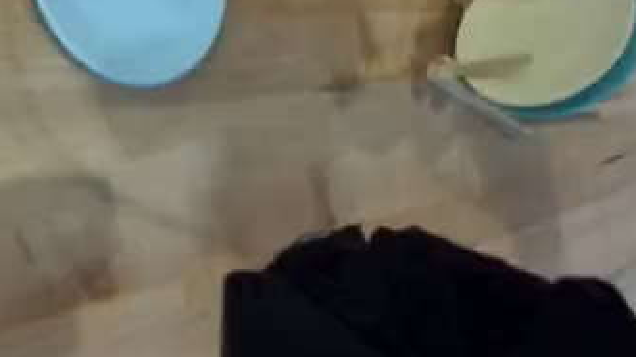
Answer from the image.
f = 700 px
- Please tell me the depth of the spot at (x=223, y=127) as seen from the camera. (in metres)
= 0.396
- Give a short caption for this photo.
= Plates and utensils on a wooden surface
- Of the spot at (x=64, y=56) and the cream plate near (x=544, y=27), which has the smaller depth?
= spot at (x=64, y=56)
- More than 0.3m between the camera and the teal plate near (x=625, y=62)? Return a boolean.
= True
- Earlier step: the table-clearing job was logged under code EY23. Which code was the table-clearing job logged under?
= EY23
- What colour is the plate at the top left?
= The plate at the top left is light blue.
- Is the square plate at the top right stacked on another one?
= The top right plate is round, not square, and it does sit on another one.
